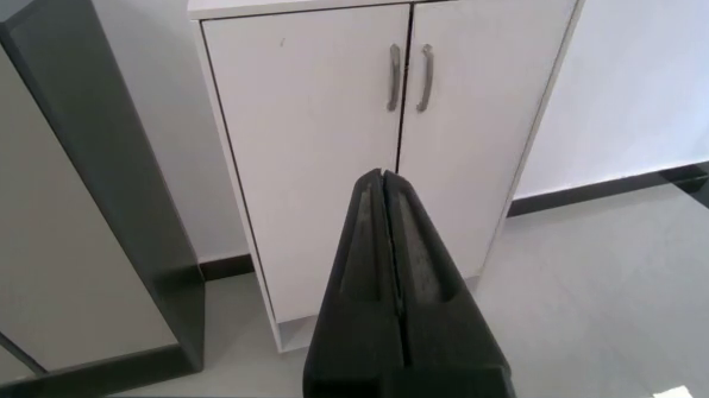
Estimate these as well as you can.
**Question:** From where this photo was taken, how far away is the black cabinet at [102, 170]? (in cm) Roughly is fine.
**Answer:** 61

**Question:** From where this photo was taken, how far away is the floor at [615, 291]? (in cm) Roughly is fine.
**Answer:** 116

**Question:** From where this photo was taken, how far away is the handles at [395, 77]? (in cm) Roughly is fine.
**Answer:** 59

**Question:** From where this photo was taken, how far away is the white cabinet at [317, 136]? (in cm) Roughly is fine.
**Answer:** 62

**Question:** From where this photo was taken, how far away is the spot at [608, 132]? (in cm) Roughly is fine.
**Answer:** 127

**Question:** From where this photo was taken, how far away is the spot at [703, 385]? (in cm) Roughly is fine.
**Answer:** 100

